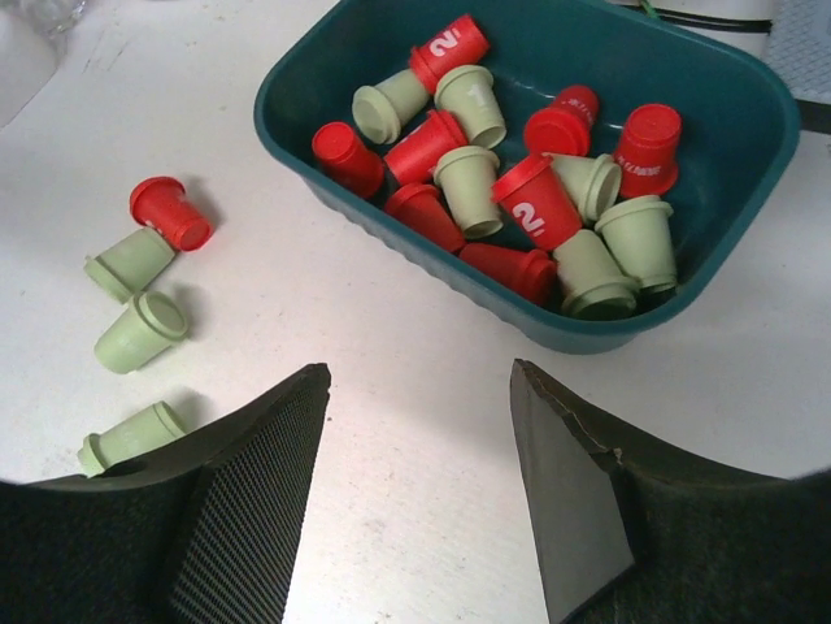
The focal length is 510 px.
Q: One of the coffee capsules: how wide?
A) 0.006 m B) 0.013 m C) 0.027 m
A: C
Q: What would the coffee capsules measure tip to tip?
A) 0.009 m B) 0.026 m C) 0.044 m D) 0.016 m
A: C
